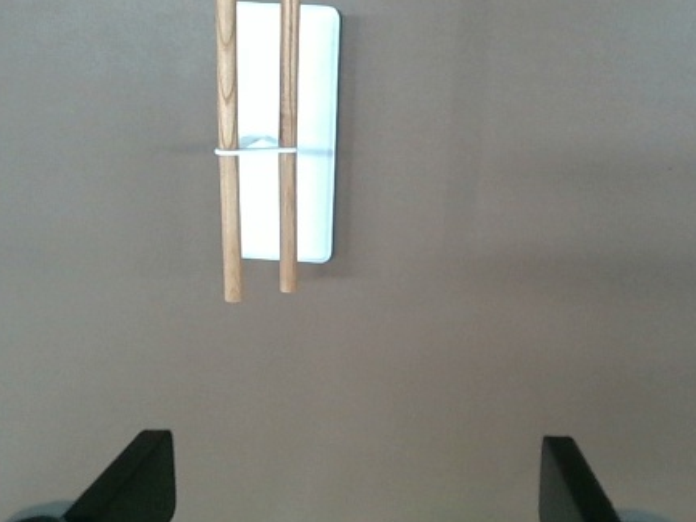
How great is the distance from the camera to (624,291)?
0.60 metres

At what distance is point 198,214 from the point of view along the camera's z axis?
0.62m

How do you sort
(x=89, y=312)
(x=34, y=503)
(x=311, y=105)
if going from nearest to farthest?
(x=311, y=105), (x=89, y=312), (x=34, y=503)

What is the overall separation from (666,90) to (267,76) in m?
0.37

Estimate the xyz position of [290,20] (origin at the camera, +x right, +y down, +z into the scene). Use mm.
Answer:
(-43, -181, 465)

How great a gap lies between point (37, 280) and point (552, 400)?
1.778 feet

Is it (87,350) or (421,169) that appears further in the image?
(87,350)

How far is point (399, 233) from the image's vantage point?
60.7 centimetres

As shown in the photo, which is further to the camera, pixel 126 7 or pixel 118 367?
pixel 118 367

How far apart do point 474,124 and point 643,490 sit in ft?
1.43

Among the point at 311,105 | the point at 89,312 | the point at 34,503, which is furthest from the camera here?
the point at 34,503

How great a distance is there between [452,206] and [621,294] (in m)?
0.19

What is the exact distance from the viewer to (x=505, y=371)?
636 millimetres

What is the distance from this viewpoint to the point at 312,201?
1.968 feet

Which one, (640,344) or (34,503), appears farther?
(34,503)

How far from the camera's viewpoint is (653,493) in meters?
0.66

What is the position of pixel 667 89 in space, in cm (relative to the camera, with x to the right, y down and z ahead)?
(29.4, -15.8, 54.3)

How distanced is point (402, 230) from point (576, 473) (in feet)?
1.59

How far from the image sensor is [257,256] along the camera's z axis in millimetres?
623

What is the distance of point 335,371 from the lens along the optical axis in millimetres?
655

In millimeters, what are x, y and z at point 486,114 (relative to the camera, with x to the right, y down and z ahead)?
(129, -136, 567)

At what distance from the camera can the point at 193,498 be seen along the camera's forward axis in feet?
2.34

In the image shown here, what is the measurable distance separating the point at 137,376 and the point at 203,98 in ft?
0.98
